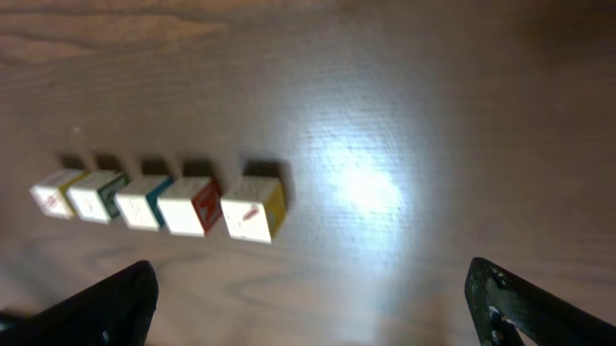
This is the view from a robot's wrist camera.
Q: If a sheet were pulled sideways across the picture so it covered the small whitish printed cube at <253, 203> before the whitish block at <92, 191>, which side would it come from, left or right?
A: right
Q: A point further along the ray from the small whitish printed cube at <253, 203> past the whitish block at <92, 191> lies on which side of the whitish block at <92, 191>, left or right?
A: left
